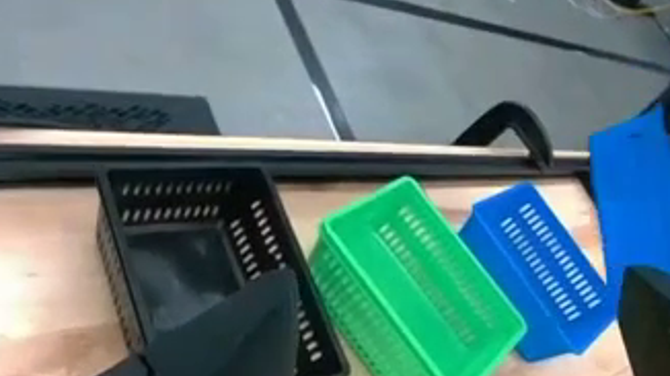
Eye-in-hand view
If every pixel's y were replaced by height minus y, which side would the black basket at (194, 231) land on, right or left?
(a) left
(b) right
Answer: a
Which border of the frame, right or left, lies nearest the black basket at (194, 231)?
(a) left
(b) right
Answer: a
